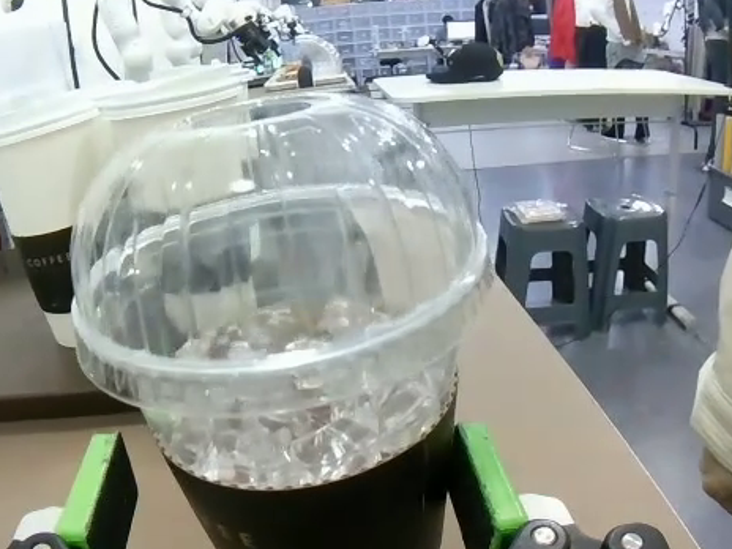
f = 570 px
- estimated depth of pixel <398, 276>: 0.09 m
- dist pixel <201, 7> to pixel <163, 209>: 2.31 m
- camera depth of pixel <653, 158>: 4.04 m
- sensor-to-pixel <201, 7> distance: 2.05 m
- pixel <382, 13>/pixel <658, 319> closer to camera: Pixel <658, 319>
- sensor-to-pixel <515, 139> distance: 4.35 m
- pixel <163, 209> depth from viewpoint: 0.10 m
